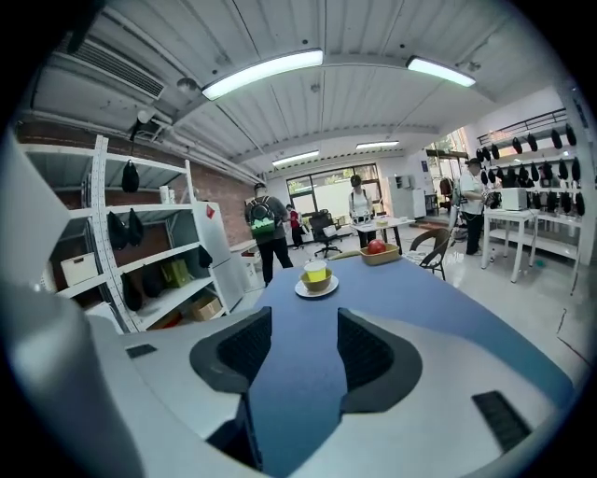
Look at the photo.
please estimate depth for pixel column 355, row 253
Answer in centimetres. 109.0 centimetres
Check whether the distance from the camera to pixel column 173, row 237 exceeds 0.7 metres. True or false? true
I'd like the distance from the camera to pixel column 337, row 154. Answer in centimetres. 436.6 centimetres
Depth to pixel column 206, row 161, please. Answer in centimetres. 213.9 centimetres
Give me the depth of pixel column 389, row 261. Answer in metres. 0.548 metres
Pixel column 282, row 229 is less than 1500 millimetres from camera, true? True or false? false
